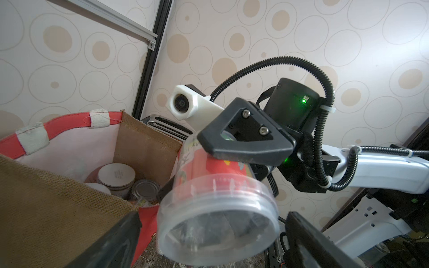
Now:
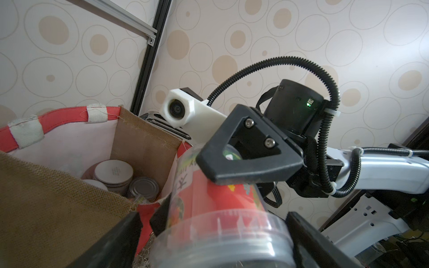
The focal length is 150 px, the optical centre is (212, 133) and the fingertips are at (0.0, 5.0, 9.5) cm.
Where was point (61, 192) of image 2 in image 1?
[66, 196]
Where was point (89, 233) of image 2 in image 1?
[93, 235]
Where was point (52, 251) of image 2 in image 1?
[58, 252]
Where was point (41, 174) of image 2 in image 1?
[47, 179]
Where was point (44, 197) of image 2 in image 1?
[51, 201]
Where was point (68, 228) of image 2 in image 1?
[73, 230]
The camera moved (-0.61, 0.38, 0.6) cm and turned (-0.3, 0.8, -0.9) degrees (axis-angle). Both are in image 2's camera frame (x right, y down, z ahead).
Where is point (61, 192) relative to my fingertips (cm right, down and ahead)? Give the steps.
In image 1: (66, 196)
Lens distortion: small
Without the rotation = (66, 196) rotated by (0.3, -0.8, 0.9) degrees = (61, 194)
Disparity in y = 194 − 192 = 2 px, too small to triangulate
Estimated depth ≈ 17.1 cm
Right of the camera ≈ -17.4 cm
Down from the camera ≈ 6.3 cm
From the fingertips = (right, down, depth) − fingertips = (-17.4, 6.3, 17.1) − (0.0, 5.0, 9.5) = (-17.4, 1.3, 7.6) cm
Between the fingers? no
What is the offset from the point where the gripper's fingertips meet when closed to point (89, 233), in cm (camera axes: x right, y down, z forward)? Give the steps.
In image 1: (93, 235)
Lens distortion: small
Without the rotation = (93, 235) rotated by (0.3, -0.8, 0.9) degrees = (88, 233)
Disparity in x = 88 − 89 = -1 px, too small to triangulate
Estimated depth ≈ 18.2 cm
Right of the camera ≈ -15.0 cm
Down from the camera ≈ 11.4 cm
From the fingertips = (right, down, depth) − fingertips = (-15.0, 11.4, 18.2) − (0.0, 5.0, 9.5) = (-15.0, 6.4, 8.7) cm
Between the fingers? no
